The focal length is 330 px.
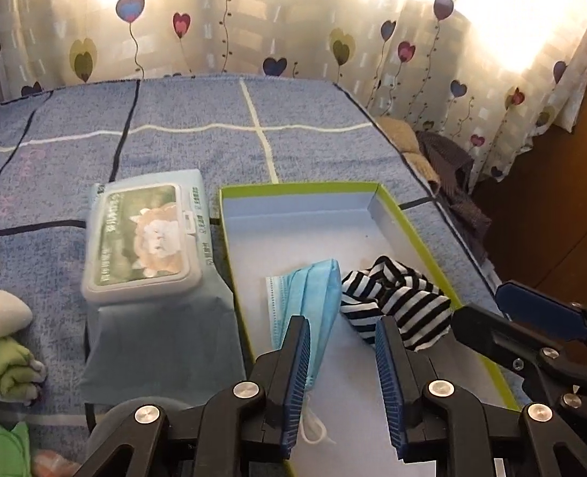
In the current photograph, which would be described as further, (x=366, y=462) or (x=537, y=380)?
(x=366, y=462)

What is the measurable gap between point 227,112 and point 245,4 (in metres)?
0.25

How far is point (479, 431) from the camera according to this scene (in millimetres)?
55

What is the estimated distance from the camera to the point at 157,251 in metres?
0.16

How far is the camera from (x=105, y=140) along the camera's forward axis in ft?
1.07

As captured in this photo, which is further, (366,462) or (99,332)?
(366,462)

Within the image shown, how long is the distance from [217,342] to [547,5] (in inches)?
35.91

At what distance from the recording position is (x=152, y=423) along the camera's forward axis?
0.214 ft

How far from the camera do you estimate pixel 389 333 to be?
0.339 ft

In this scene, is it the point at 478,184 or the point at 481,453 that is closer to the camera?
the point at 481,453

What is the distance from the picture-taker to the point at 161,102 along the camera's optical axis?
1.304 ft

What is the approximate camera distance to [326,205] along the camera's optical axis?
0.989 feet

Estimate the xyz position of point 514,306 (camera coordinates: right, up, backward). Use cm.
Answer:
(12.2, -3.8, -15.1)

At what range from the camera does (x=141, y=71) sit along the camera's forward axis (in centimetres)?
45.0

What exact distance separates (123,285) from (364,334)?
15.8 centimetres

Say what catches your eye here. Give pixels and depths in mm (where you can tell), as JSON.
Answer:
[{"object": "blue masks", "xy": [312, 296], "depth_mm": 196}, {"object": "green-rimmed box", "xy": [441, 269]}, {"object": "bed", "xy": [74, 140], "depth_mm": 320}]

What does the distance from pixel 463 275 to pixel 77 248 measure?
337 millimetres

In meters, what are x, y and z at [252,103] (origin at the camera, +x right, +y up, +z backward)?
(-0.062, 0.190, -0.439)
